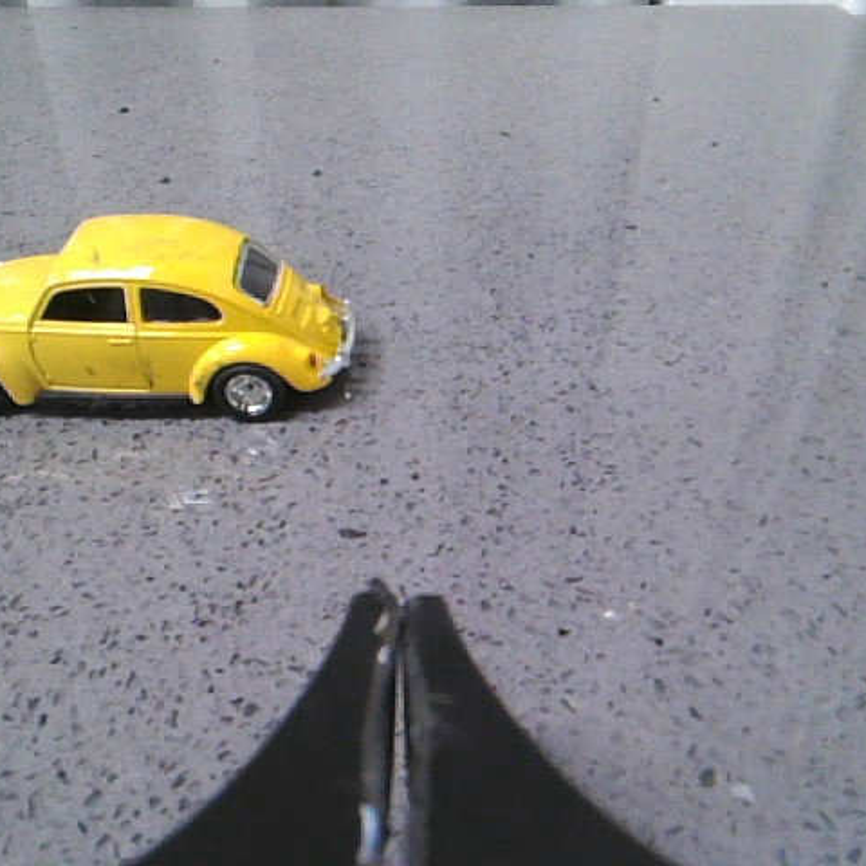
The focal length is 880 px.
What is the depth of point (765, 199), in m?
0.34
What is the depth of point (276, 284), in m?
0.23
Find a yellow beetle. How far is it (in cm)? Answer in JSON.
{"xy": [152, 302], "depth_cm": 21.5}
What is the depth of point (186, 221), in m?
0.24
